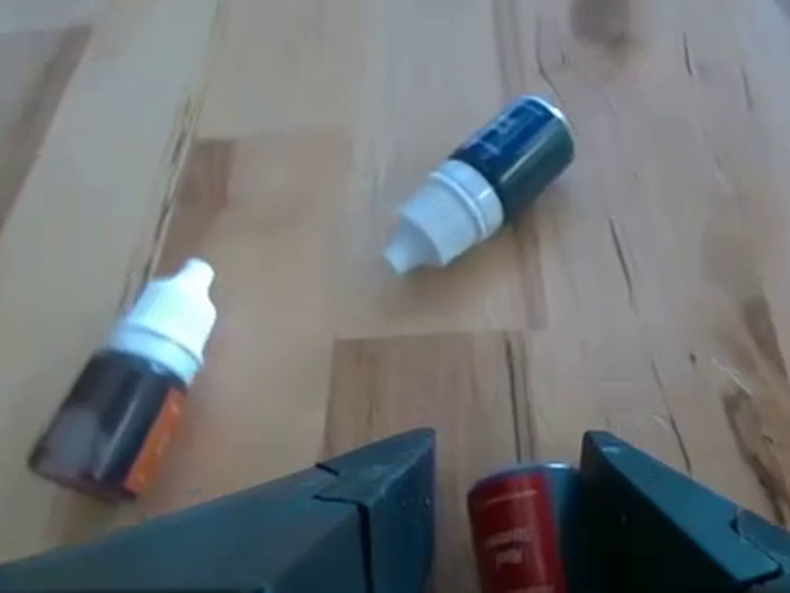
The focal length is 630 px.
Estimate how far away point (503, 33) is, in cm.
15.4
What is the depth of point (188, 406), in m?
0.118
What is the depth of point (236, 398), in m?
0.117
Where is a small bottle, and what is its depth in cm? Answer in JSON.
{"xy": [105, 441], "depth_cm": 10.3}
